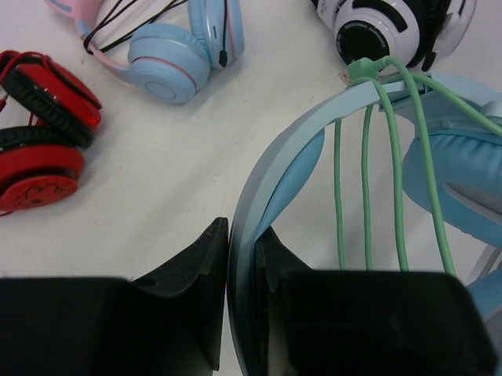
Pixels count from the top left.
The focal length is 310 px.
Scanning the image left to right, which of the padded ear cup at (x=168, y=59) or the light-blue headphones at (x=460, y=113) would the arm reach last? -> The light-blue headphones
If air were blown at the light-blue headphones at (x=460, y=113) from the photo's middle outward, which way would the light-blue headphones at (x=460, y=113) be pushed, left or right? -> Right
